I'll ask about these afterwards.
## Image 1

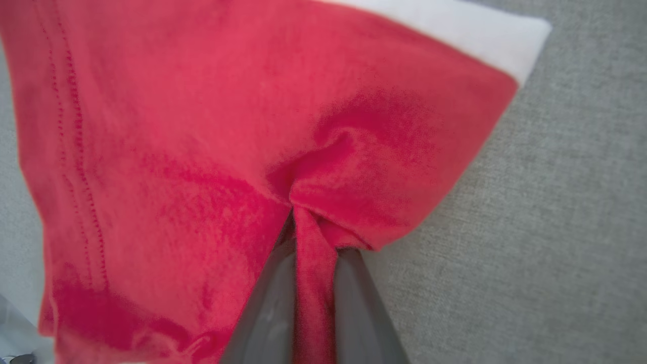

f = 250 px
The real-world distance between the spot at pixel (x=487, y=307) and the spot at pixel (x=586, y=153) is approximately 5.9 centimetres.
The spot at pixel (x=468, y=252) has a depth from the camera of 8.2 centimetres.
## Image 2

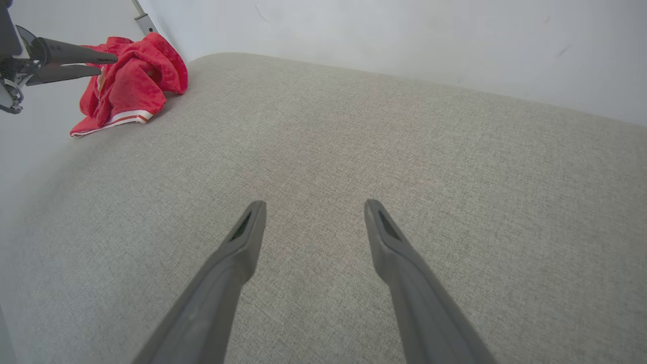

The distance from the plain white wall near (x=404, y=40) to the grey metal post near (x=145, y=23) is 82.8 centimetres.
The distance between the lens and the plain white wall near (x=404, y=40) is 40.5 centimetres.
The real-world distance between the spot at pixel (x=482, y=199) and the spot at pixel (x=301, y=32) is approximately 49.3 centimetres.
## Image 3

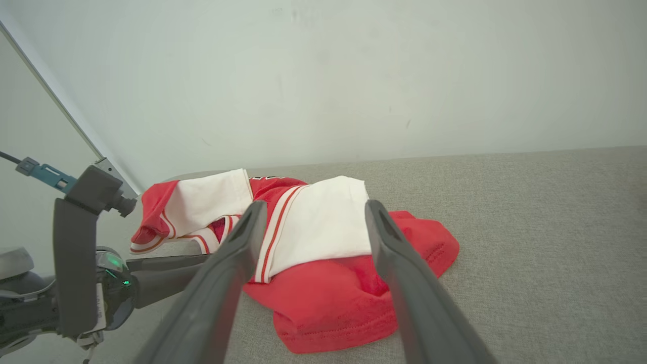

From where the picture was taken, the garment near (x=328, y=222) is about 22.6 centimetres away.
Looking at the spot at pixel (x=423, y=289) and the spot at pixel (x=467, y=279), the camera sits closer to the spot at pixel (x=423, y=289).
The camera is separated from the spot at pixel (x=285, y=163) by 65.4 centimetres.
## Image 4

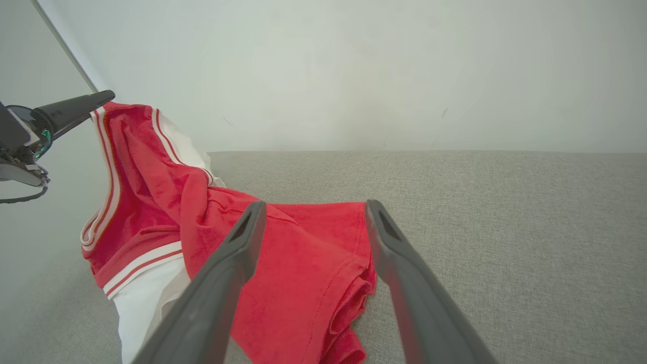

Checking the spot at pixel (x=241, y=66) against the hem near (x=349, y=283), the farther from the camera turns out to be the spot at pixel (x=241, y=66).
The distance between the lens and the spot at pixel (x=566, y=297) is 16.1 centimetres.
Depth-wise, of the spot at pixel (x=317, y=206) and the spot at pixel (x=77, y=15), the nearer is the spot at pixel (x=317, y=206).
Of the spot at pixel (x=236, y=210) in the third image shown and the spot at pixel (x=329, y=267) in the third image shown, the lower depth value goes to the spot at pixel (x=329, y=267) in the third image shown.
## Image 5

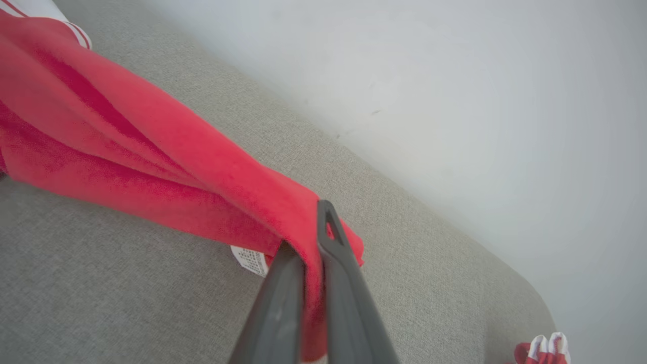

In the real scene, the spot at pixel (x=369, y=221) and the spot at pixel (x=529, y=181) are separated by 31.1 centimetres, point to point.
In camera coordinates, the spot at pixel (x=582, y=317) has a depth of 52.2 centimetres.
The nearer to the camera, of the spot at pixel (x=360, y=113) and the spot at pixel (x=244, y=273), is the spot at pixel (x=244, y=273).
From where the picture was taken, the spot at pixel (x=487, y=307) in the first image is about 8.0 centimetres away.
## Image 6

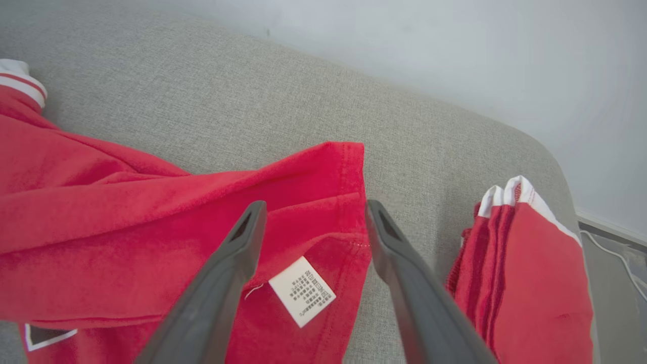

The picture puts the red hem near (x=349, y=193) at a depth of 18.7 centimetres.
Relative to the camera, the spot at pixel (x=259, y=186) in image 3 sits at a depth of 30.6 centimetres.
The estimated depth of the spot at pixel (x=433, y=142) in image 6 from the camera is 25.7 centimetres.
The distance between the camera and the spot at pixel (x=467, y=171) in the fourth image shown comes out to 29.5 centimetres.
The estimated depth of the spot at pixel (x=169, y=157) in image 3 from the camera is 80.9 centimetres.
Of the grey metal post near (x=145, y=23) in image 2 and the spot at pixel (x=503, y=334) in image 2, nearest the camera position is the spot at pixel (x=503, y=334) in image 2.
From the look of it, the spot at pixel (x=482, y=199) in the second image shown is 16.7 centimetres from the camera.
